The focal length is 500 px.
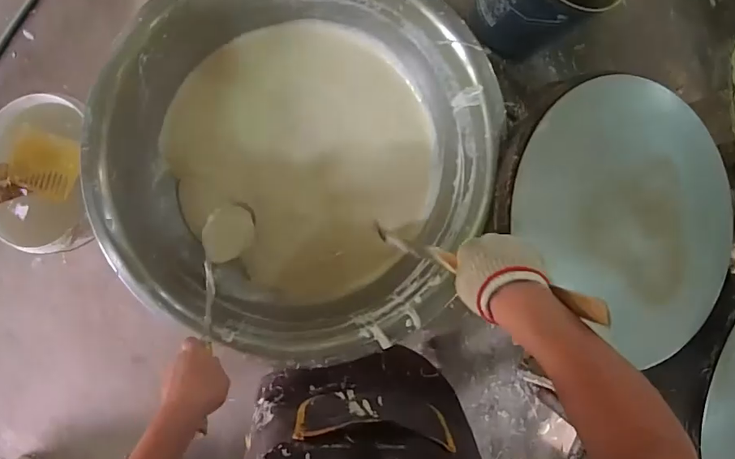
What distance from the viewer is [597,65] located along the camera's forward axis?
1.57 metres

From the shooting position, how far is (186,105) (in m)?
0.72

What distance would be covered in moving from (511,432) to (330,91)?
4.098 feet

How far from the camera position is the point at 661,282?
1.982 feet

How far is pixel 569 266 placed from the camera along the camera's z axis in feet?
1.92

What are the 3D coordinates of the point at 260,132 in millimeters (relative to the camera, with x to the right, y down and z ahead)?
(-160, -147, 730)

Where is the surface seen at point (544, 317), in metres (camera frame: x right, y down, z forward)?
(0.159, 0.078, 0.423)

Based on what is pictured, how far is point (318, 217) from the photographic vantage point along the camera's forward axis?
76.8cm

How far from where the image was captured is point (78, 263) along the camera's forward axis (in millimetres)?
1266

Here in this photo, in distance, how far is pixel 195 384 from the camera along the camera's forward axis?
47.0cm

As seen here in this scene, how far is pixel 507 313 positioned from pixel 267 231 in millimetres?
436

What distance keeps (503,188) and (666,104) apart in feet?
0.90

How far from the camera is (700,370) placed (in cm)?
63.6

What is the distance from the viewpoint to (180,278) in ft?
2.29

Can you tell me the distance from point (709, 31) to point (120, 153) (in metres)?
2.10

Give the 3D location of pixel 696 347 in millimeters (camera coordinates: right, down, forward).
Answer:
(520, 184, 641)
